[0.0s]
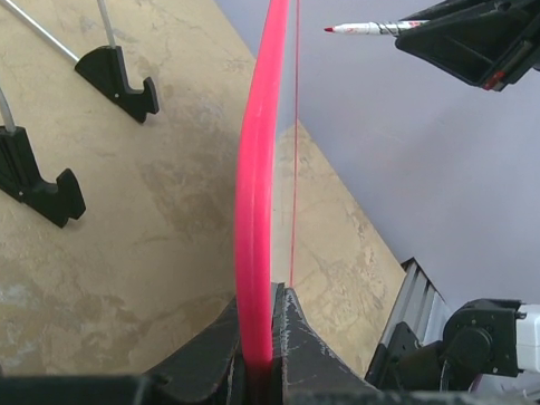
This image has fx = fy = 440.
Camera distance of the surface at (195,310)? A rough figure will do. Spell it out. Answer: thirty-three centimetres
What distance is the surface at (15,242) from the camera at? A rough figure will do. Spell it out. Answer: twenty-six centimetres
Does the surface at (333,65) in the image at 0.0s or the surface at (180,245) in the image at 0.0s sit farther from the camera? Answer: the surface at (333,65) in the image at 0.0s
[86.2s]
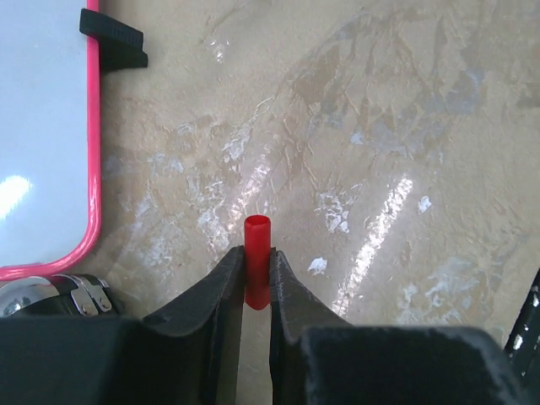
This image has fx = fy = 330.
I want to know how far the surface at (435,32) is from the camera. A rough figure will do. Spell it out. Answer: twenty centimetres
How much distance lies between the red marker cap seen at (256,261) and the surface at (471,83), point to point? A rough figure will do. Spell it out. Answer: seventeen centimetres
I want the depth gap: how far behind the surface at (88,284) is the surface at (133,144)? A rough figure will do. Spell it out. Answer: four centimetres
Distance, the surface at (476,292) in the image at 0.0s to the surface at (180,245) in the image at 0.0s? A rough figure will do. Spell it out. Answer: fifty-five centimetres
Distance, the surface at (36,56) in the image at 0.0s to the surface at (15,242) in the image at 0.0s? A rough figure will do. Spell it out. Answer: seventeen centimetres
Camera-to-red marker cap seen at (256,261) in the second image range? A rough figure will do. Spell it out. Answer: fourteen centimetres
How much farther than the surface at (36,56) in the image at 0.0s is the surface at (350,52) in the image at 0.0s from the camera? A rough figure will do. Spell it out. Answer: thirty-one centimetres
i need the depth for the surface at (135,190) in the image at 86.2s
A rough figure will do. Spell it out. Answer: nineteen centimetres
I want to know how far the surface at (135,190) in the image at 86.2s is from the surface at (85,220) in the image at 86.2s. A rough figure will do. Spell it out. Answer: three centimetres
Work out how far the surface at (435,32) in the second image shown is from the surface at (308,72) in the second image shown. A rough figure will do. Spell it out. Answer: eight centimetres
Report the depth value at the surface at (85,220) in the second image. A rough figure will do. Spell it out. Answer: sixteen centimetres
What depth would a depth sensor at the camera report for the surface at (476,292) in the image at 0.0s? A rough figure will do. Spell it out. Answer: seventy centimetres
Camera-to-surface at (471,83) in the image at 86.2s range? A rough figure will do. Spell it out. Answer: twenty centimetres
